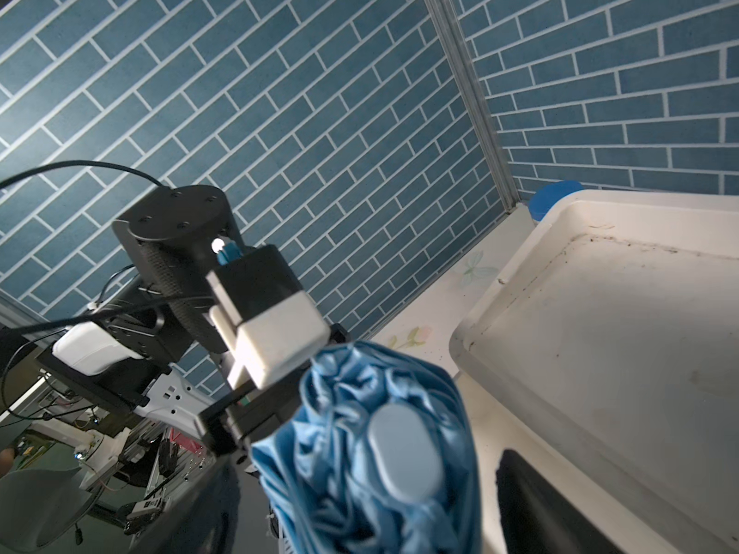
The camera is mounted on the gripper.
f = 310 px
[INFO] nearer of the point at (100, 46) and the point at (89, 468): the point at (100, 46)
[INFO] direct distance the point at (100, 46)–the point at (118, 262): 352 mm
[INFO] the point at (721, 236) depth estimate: 232 mm
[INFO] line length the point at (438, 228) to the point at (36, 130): 836 mm
